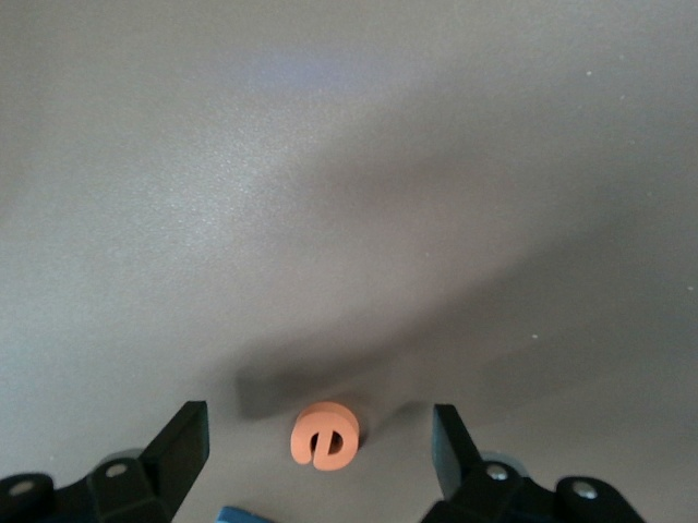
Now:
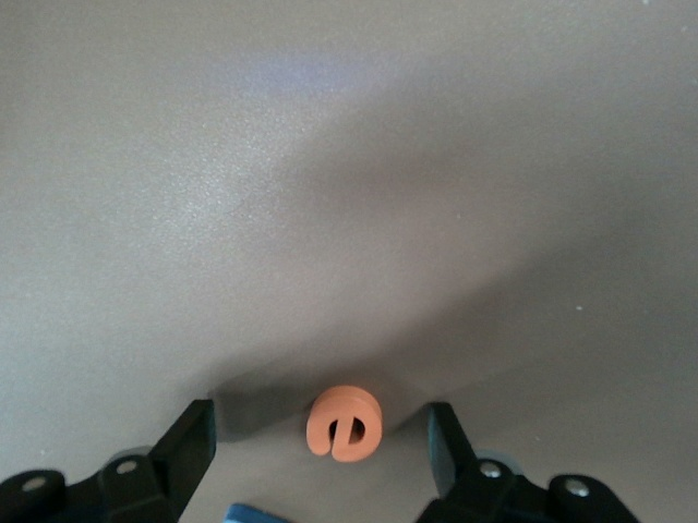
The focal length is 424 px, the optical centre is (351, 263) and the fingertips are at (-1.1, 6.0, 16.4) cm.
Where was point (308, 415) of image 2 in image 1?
[293, 427]
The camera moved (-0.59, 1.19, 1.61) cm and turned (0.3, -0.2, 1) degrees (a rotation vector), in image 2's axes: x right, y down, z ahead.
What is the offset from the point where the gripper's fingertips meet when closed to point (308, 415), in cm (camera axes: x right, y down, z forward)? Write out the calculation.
Same point in image 1: (293, 427)
Lens distortion: small
Corrected for the turn = (293, 427) rotated by (-0.3, 0.2, -1) degrees = (297, 430)
Shift in y = 430 - 415 = 15 px
Pixels from centre = 430 - 263 = 167 px
Depth = (focal length × move down - pixels from centre × move ahead) / shift = (424 × 1.19 - 167 × 1.61) / 15 = (504.56 - 268.87) / 15 = 235.69 / 15 = 15.7 cm
Right of the camera = (x - centre x) × depth / focal length = (308 - 351) × 15.7 / 424 = -1.6 cm
Down from the camera = (y - centre y) × depth / focal length = (415 - 263) × 15.7 / 424 = 5.6 cm
Offset = (right, down, depth) - fingertips = (-1.6, 5.6, 15.7) - (-1.1, 6.0, 16.4) = (-0.5, -0.4, -0.7) cm
Would closing now pinch that exact spot? yes
